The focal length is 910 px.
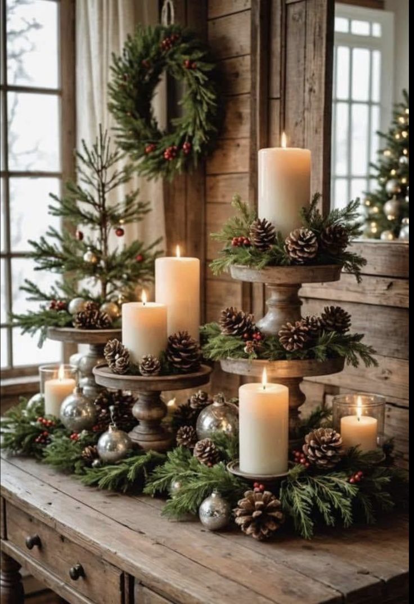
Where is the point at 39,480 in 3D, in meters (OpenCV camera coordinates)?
(-0.40, 0.42, 2.15)

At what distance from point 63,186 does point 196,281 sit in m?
1.03

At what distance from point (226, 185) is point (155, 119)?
297mm

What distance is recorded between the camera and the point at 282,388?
5.90 feet

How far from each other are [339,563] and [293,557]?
0.08 m

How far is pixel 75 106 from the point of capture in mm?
2984

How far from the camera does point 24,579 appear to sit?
2879 mm

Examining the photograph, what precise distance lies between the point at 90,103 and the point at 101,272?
25.9 inches

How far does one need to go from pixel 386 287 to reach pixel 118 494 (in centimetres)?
81

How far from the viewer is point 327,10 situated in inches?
92.4

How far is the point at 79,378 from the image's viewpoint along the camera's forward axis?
2455 millimetres

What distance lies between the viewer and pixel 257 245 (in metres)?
1.85

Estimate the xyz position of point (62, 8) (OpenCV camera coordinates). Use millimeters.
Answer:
(-464, -942, 2914)

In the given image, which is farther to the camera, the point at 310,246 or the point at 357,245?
the point at 357,245

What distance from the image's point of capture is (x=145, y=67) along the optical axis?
2.65 metres

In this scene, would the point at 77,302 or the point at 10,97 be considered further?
the point at 10,97

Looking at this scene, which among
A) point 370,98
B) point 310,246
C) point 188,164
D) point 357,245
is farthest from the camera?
point 370,98

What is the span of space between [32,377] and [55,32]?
112 cm

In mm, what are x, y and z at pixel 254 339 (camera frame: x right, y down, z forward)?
(99, 78, 1889)

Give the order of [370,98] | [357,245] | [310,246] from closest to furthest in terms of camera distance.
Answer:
1. [310,246]
2. [357,245]
3. [370,98]

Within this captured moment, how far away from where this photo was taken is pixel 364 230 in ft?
13.1

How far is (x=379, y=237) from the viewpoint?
3.97 m
